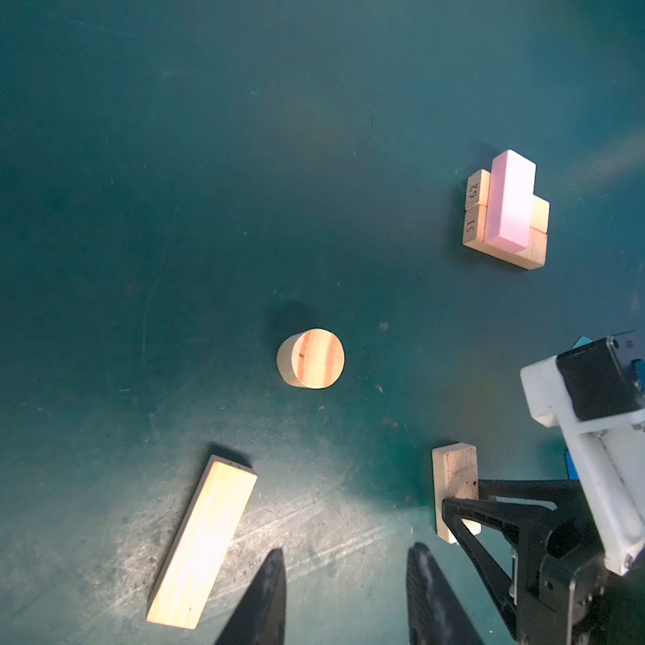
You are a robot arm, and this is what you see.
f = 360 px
Would pulling the pink bar to the left bring it closer to the centre of the photo?
Yes
If the pink bar is dragged toward the tan cylinder near x=311, y=355, which side of the pink bar leads, left or right?
Left
